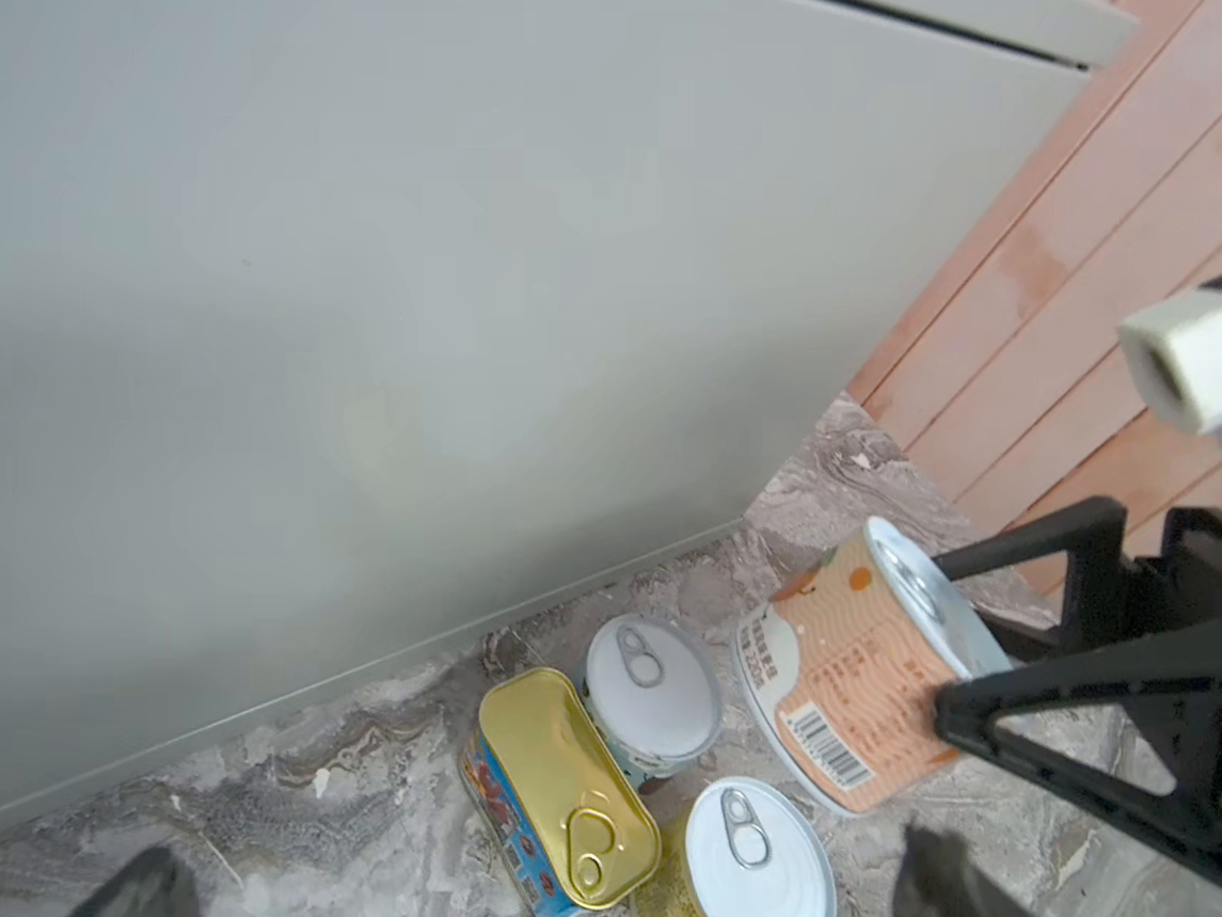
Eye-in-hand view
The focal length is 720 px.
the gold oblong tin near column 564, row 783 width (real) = 6.5 cm
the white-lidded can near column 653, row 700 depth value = 36.1 cm
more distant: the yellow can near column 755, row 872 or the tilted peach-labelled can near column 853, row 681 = The yellow can
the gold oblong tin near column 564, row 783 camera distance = 33.2 cm
